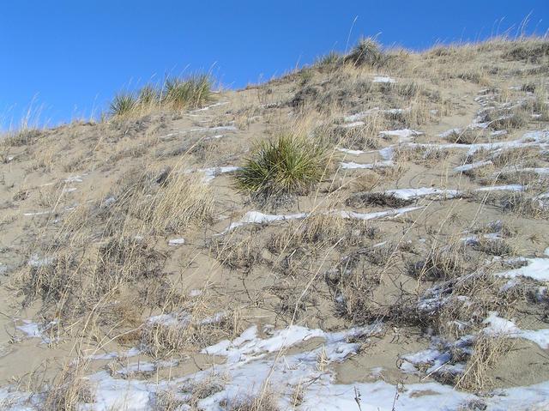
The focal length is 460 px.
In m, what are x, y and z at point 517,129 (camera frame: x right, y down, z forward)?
(3.76, -1.18, 7.20)

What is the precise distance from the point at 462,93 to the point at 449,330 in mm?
7372

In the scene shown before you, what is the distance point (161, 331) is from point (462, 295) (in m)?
2.49

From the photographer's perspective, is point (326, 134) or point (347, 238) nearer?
point (347, 238)

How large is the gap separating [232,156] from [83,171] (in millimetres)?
2992

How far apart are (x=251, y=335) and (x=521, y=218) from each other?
287 centimetres

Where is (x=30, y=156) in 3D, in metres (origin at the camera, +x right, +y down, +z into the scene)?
(-5.05, -1.01, 9.62)

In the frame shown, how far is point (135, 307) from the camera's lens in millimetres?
4465

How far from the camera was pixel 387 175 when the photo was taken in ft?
20.0

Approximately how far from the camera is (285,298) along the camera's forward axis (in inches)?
168

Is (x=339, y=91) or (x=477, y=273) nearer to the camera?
(x=477, y=273)

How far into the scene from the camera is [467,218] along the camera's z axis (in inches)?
188

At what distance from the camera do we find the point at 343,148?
707cm

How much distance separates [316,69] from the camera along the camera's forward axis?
1341cm

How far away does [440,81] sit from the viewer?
10.2m

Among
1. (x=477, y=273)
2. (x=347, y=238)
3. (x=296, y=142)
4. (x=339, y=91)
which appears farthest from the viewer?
(x=339, y=91)

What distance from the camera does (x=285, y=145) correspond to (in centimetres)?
593

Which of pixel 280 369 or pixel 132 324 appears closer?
pixel 280 369

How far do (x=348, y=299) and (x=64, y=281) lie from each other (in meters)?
2.98

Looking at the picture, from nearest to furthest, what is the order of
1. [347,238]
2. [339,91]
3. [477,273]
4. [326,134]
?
1. [477,273]
2. [347,238]
3. [326,134]
4. [339,91]

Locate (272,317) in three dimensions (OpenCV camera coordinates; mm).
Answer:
(-19, 987, 4113)

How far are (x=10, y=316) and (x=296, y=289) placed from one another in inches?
115

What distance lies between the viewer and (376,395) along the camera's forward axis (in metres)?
3.04
